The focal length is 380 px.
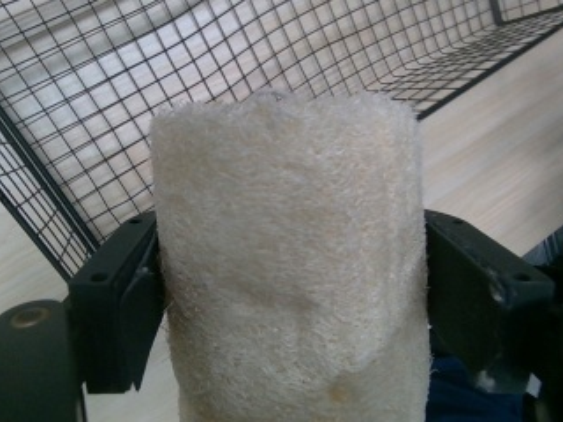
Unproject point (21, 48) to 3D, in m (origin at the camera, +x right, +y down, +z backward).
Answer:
(-0.139, -0.087, -0.194)

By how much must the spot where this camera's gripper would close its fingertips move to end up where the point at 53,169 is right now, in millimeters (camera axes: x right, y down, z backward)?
(-132, -31, -96)

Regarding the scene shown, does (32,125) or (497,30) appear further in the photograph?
(497,30)

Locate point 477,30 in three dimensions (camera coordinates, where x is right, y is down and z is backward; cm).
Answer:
(16.0, -14.8, -32.2)

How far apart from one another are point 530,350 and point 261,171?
0.058m

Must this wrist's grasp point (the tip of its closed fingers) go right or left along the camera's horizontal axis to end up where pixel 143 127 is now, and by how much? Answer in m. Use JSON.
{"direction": "left", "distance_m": 0.086}

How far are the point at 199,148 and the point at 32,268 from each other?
197mm

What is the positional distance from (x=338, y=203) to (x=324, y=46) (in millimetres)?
227

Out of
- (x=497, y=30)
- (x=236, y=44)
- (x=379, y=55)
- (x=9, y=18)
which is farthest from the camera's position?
(x=497, y=30)

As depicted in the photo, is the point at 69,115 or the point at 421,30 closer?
the point at 69,115

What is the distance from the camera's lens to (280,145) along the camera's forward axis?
2.65 inches

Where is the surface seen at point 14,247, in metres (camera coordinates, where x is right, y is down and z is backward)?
(-0.153, 0.021, -0.207)

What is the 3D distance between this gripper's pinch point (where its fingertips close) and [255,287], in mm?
41

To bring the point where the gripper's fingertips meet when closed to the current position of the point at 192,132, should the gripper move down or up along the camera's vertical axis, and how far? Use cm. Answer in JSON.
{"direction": "up", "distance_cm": 2.2}

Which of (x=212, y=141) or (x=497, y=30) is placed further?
(x=497, y=30)

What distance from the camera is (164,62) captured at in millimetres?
226

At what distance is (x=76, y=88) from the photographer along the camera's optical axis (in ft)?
0.682

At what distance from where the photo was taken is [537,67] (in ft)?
1.173

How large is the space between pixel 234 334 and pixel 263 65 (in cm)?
21.3

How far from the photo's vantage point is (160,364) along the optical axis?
25.7 centimetres

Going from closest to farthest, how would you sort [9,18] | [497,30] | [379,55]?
[9,18], [379,55], [497,30]

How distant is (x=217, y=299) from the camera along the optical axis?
0.076 meters

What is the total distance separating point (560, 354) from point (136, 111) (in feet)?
0.728

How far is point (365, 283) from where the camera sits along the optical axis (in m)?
0.074

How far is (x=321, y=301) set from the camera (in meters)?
0.073

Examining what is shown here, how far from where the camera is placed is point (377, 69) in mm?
288

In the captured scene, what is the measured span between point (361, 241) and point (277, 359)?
0.028m
